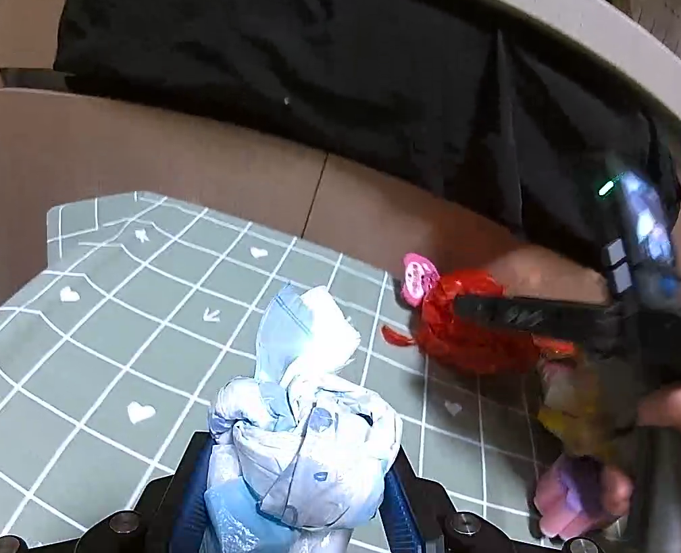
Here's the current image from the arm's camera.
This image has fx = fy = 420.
Operator: Is the crinkled pale blue-white bag @ [292, 486] nearer the camera than the tablecloth @ [36, 391] is? True or false?
Robot: true
Operator: Say how much deeper the spot at [353, 46] sits than the spot at [425, 493]. Answer in a sentence.
Robot: The extra depth of the spot at [353, 46] over the spot at [425, 493] is 8.7 inches.
Operator: What's the camera's distance to the spot at [26, 236]? Answer in a sentence.
Robot: Along the camera's viewing axis, the spot at [26, 236] is 18.0 inches out.
Operator: Camera-to-spot at [602, 117] range? Answer in a sentence.
Robot: The spot at [602, 117] has a depth from the camera of 11.7 inches.
Operator: 10 inches: is the spot at [441, 313] farther than that from the camera? True or false?
Robot: true
Operator: Where along the depth axis is the spot at [162, 407], counting from the camera? Tell me briefly.
Robot: The depth of the spot at [162, 407] is 8.0 inches.
Operator: At what distance from the camera does the spot at [563, 36] appear? Answer in a sentence.
Robot: The estimated depth of the spot at [563, 36] from the camera is 10.6 inches.
